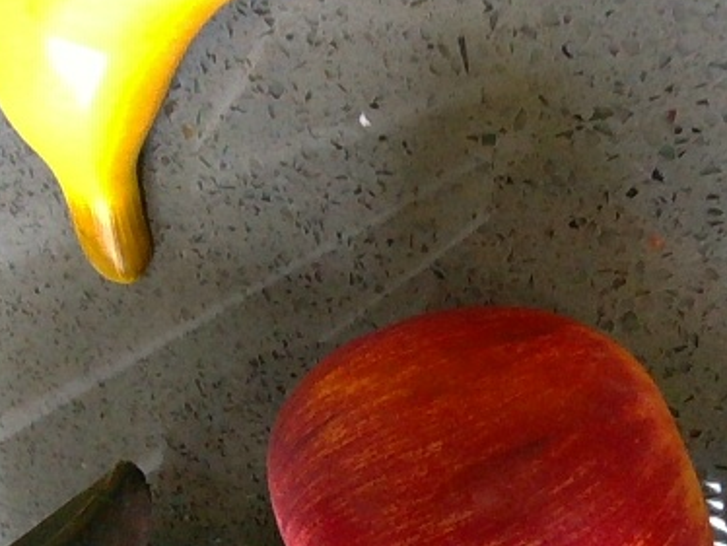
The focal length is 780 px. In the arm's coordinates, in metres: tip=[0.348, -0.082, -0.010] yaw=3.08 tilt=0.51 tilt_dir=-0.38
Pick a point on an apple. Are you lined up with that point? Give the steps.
Apple: pixel (488, 502)
Where the gripper would land: (458, 485)
Offset right in the picture ≈ 0.003 m
Offset up in the picture ≈ -0.002 m
Picture right, in the arm's axes = (cos(yaw), sin(yaw)) = (cos(3.08), sin(3.08)) = (-0.998, 0.062)
Picture up, in the arm's axes = (-sin(yaw), cos(yaw)) = (-0.062, -0.998)
Move = offset right × picture right + offset up × picture up = 0.003 × (-0.998, 0.062) + (-0.002) × (-0.062, -0.998) = (-0.003, 0.002) m
Target = tip + move = (0.348, -0.082) + (-0.003, 0.002) = (0.345, -0.080) m
Length of the move = √((-0.003)² + 0.002²) = 0.004 m
Lined up (within 0.02 m)? 0.004 < 0.02, so yes
